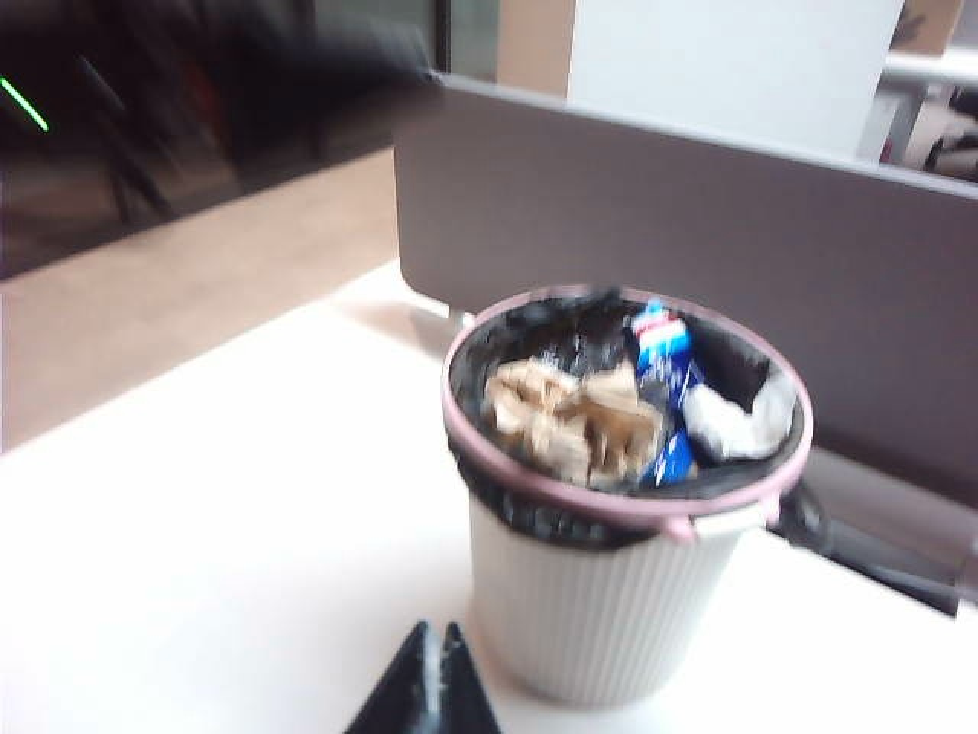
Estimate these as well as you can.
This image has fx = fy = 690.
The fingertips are 18 inches off the work surface.
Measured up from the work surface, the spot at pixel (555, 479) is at 10 inches.
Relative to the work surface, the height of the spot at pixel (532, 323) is 10 inches.
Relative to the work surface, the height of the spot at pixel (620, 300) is 10 inches.
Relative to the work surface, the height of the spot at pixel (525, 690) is 0 inches.
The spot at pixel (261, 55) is 19 inches above the work surface.
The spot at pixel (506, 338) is 10 inches above the work surface.
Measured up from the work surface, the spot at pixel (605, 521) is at 10 inches.
